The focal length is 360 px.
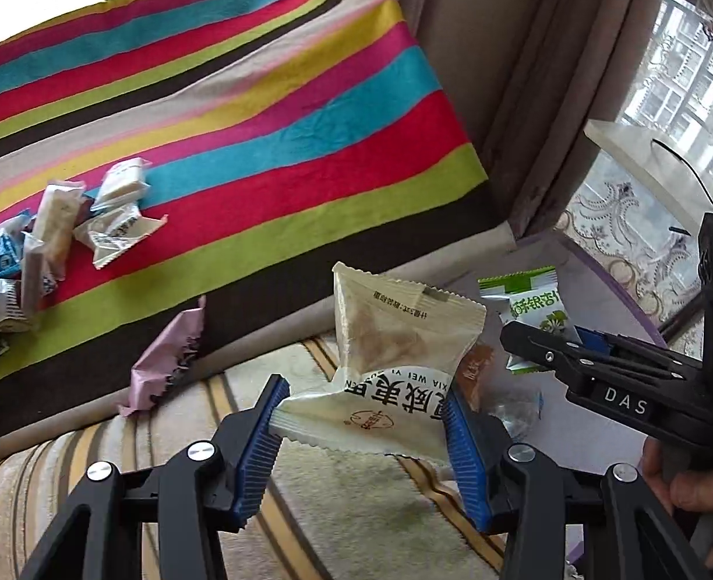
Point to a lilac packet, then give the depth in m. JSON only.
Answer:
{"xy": [166, 362], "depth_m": 0.177}

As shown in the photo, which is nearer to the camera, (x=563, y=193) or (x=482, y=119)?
(x=563, y=193)

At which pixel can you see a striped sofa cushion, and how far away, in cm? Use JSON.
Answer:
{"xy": [364, 519], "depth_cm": 11.7}

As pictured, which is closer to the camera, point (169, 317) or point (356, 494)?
point (356, 494)

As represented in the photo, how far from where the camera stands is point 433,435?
9.8cm

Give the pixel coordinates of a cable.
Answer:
[711, 200]

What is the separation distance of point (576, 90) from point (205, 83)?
707mm

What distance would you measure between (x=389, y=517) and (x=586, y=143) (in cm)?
84.9

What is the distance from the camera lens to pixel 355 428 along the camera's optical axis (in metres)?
0.098

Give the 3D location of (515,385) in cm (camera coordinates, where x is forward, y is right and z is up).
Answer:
(36.1, 17.6, -10.6)

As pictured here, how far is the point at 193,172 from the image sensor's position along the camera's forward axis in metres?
0.311

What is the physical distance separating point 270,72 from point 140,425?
409 mm

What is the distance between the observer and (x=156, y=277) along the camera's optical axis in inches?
9.15

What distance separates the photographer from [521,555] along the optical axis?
0.043 metres

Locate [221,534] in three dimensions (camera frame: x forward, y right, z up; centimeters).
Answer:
(10.3, -5.0, -9.0)

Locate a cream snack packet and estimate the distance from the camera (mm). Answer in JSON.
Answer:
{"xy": [398, 344], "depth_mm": 117}

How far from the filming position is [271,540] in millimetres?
105

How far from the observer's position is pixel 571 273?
40.8 cm

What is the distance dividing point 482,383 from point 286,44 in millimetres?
474

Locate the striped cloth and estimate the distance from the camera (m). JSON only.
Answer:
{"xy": [248, 111], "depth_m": 0.380}

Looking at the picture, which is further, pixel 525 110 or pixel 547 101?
pixel 525 110

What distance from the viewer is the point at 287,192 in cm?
31.1
